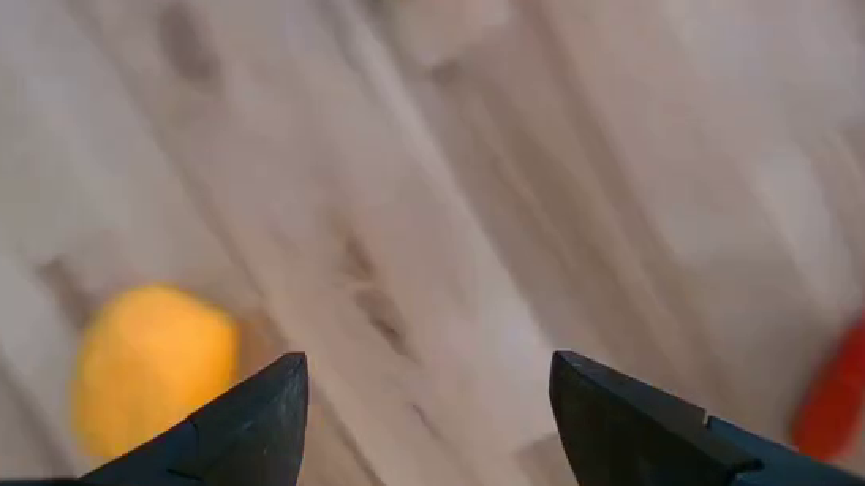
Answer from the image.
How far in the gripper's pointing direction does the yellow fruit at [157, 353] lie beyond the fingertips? 57 millimeters
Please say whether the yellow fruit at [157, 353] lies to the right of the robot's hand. No
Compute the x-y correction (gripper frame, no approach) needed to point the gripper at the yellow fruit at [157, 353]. Left 89 millimeters, down 26 millimeters
